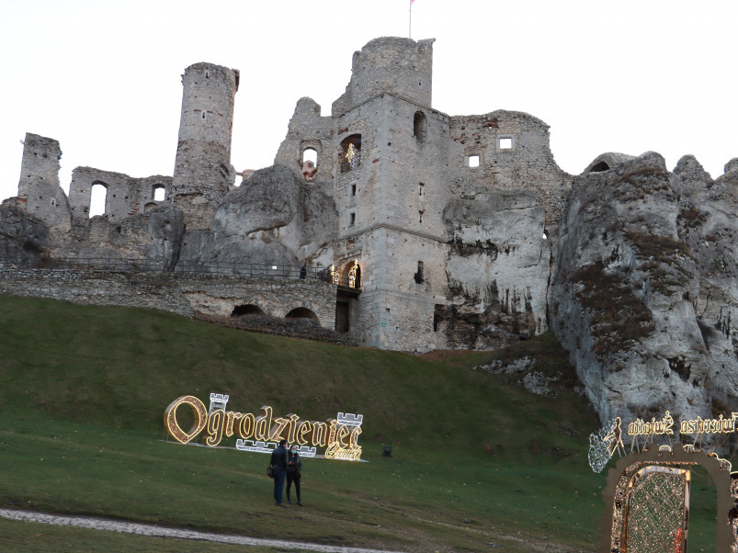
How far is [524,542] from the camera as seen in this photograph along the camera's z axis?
2137cm

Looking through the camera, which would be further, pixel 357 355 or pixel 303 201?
pixel 303 201

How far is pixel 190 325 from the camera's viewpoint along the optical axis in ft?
137

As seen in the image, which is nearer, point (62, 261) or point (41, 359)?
point (41, 359)

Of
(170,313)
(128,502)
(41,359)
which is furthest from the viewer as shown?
(170,313)

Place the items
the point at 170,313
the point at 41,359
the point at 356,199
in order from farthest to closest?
the point at 356,199
the point at 170,313
the point at 41,359

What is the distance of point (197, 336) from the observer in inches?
1588

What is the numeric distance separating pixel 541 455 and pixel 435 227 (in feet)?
81.1

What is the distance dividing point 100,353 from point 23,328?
4314 millimetres

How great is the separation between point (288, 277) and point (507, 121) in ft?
76.5

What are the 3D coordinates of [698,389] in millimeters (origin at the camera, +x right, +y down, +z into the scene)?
(17305, 5950, 39527)

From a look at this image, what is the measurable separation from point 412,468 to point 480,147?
36.0 m

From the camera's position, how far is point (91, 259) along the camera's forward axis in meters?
58.0

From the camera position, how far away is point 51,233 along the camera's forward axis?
211ft

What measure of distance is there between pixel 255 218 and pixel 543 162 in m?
23.2

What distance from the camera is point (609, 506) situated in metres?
20.6

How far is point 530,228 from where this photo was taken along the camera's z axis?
189 ft

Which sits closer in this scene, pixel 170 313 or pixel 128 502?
pixel 128 502

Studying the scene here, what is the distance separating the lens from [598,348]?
4213 centimetres

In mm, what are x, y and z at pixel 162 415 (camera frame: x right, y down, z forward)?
(-8713, 5871, 32328)

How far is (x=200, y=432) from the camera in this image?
3074cm

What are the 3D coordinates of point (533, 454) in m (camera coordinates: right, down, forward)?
(8.13, 8.79, 37.41)

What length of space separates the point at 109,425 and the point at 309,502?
12.7 m
